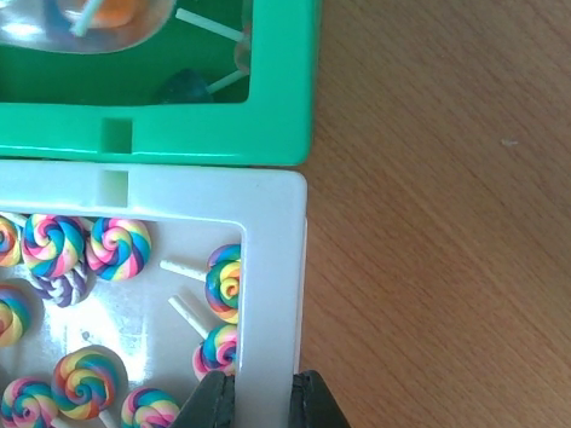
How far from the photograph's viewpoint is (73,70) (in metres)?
0.170

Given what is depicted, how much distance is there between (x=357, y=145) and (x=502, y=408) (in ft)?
0.309

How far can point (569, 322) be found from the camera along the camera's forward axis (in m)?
0.145

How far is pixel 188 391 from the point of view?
0.521ft

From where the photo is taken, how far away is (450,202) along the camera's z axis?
0.151 metres

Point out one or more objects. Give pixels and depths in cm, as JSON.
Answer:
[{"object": "white bin", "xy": [272, 255], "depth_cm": 8.0}]

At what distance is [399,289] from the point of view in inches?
6.06

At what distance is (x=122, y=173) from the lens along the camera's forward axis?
84 mm

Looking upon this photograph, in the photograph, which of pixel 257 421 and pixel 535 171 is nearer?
pixel 257 421

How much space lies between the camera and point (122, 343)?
16.5cm

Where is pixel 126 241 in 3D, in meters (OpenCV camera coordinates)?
(-0.053, 0.009, 0.156)

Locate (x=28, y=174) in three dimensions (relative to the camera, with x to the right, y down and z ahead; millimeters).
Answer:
(-49, -8, 88)

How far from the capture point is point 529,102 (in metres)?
0.146

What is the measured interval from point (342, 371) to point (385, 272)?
0.119ft

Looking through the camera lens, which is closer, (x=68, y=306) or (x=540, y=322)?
(x=540, y=322)

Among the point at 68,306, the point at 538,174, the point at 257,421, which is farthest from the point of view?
the point at 68,306

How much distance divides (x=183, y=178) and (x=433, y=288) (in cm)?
10.0

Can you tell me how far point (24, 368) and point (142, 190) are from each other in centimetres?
13.1
